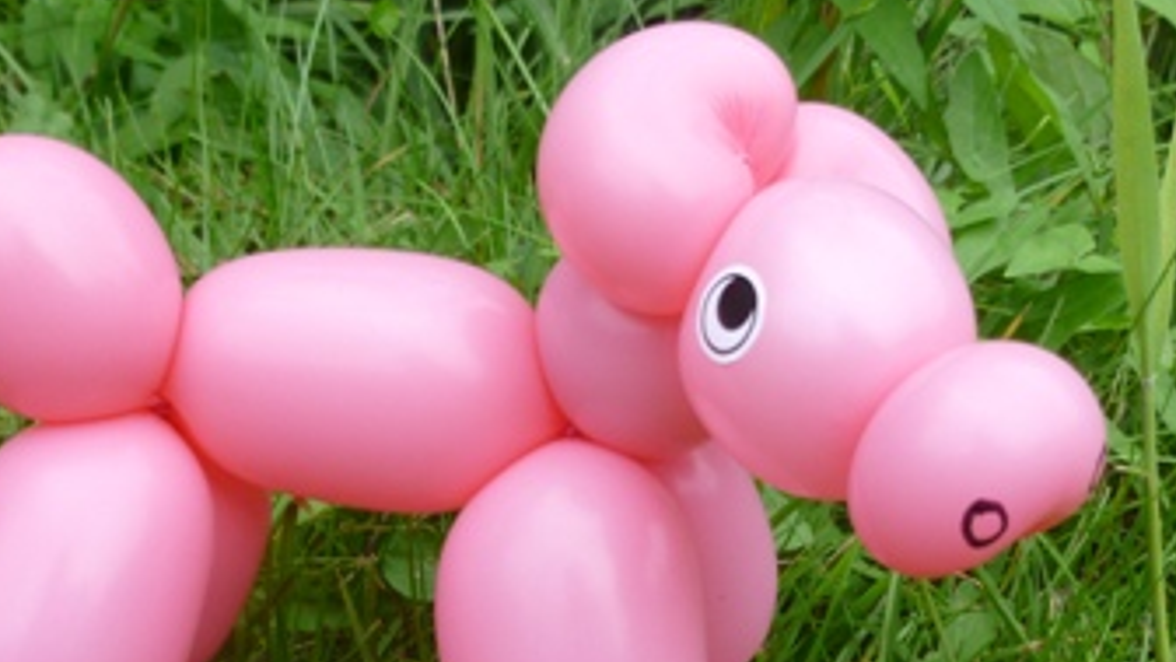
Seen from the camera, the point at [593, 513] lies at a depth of 828 millimeters.
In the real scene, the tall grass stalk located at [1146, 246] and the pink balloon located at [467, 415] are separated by 153 millimeters, point to point.
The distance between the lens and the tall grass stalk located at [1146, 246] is 849 millimeters.
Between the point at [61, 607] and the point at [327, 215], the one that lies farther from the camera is the point at [327, 215].
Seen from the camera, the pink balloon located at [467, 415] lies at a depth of 838 millimeters.
